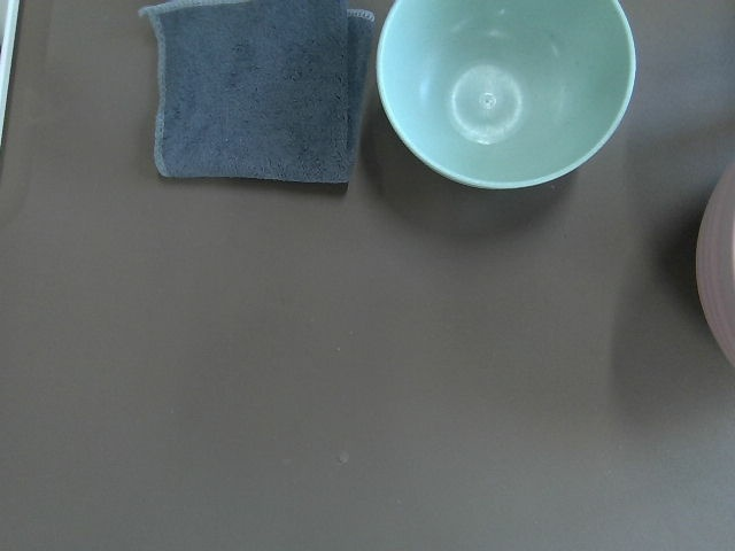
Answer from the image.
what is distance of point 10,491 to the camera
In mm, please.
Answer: In this image, the depth of point 10,491 is roughly 334mm.
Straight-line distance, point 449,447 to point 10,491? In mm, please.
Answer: Straight-line distance, point 449,447 to point 10,491: 278mm.
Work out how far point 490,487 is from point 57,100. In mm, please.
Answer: Point 490,487 and point 57,100 sit about 370mm from each other.
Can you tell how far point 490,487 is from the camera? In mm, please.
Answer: From where the picture was taken, point 490,487 is about 318mm away.
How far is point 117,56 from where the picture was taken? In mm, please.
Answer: By my estimate, point 117,56 is 348mm from the camera.
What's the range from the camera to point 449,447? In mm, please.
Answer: The camera sees point 449,447 at a depth of 321mm.
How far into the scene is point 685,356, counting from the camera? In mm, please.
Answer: Point 685,356 has a depth from the camera of 316mm.
